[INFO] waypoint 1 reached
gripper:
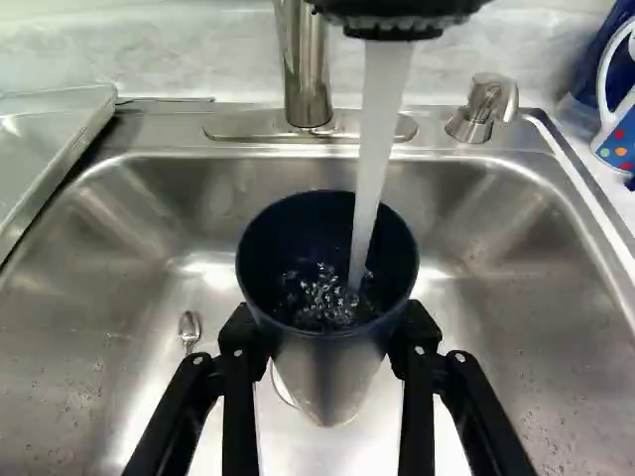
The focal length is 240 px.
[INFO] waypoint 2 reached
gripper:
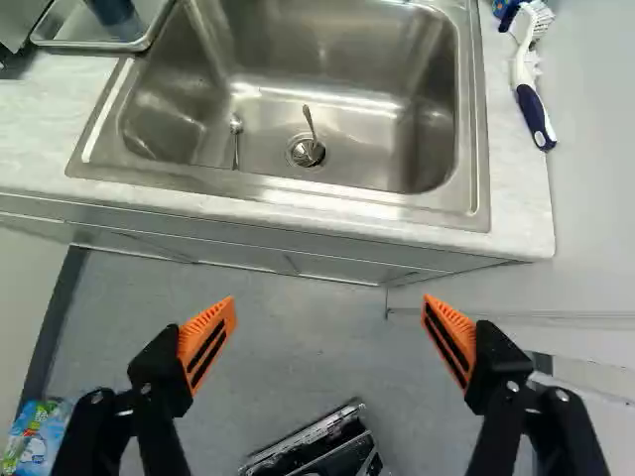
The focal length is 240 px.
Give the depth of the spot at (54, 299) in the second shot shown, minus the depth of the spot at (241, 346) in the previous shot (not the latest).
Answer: 0.900 m
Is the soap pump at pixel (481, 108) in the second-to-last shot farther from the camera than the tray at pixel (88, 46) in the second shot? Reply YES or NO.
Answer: NO
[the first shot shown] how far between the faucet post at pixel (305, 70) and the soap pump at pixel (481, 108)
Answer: approx. 0.188 m
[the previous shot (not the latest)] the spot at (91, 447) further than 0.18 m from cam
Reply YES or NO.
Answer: YES
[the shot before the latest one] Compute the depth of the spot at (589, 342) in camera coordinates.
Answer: approx. 0.203 m
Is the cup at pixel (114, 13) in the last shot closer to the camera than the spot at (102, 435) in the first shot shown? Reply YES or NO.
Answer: NO
